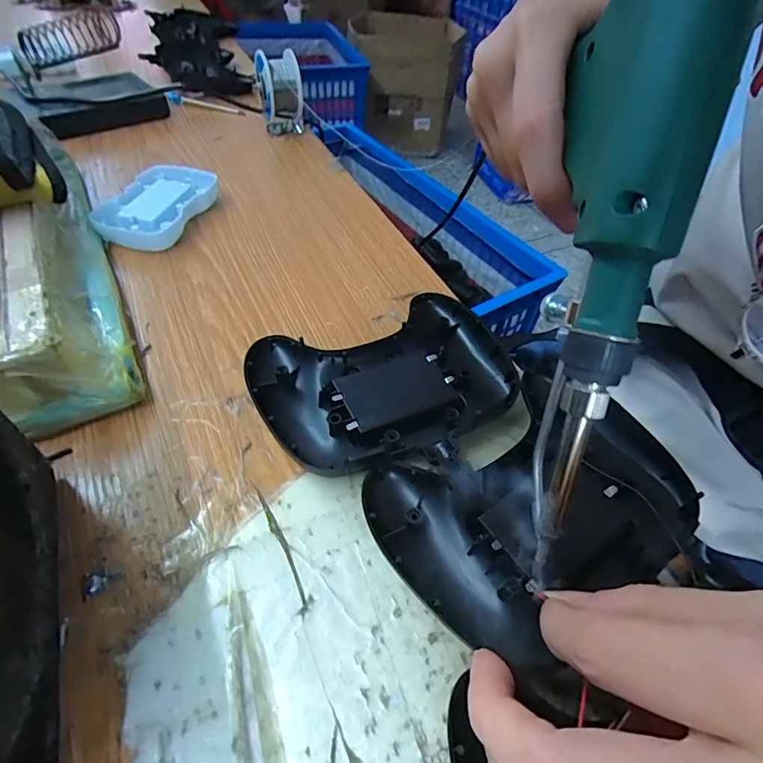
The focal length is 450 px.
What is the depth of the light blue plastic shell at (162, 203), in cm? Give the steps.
Edge pixels: (111, 243), (208, 171)
True size ~ 8.4 cm
Size in pixels = sqrt((208 - 111)**2 + (243 - 171)**2) = 121 px
Distance from the camera = focal length * true size / size in pixels = 450 * 8.4 / 121 = 31.2 cm
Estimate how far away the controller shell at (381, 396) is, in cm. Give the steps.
Edge pixels: (265, 423), (508, 357)
True size ~ 12.5 cm
Size in pixels = sqrt((508 - 265)**2 + (423 - 357)**2) = 252 px
Distance from the camera = focal length * true size / size in pixels = 450 * 12.5 / 252 = 22.3 cm
